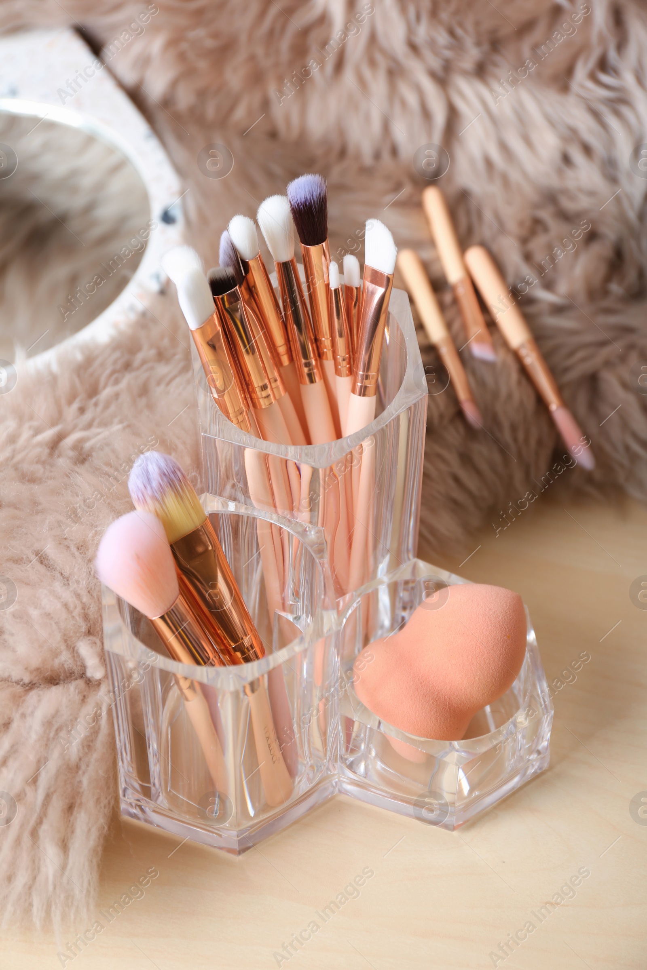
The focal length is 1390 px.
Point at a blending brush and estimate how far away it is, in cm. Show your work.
Position in the image: (212, 594)
Edges: (151, 451), (291, 791)
Size in pixels = √((291 − 151)² + (791 − 451)²) = 368 px
Actual size ≈ 9.8 cm
Depth = focal length × actual size ÷ size in pixels = 1390 × 9.8 ÷ 368 = 37.0 cm
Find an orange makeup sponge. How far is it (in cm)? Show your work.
Position in the image: (445, 661)
Edges: (373, 713), (523, 606)
Size in pixels = √((523 − 373)² + (713 − 606)²) = 184 px
Actual size ≈ 5.1 cm
Depth = focal length × actual size ÷ size in pixels = 1390 × 5.1 ÷ 184 = 38.5 cm
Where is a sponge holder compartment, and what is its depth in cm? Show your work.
Position in the image: (424, 760)
Edges: (362, 589), (484, 808)
Size in pixels = √((484 − 362)² + (808 − 589)²) = 251 px
Actual size ≈ 7.2 cm
Depth = focal length × actual size ÷ size in pixels = 1390 × 7.2 ÷ 251 = 39.9 cm
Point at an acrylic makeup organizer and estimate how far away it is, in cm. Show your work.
Position in the image: (312, 651)
Edges: (258, 841), (402, 294)
Size in pixels = √((402 − 258)² + (841 − 294)²) = 566 px
Actual size ≈ 16.1 cm
Depth = focal length × actual size ÷ size in pixels = 1390 × 16.1 ÷ 566 = 39.5 cm
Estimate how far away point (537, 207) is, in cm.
50.9
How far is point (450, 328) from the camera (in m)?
0.498
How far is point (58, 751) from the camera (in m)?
0.385
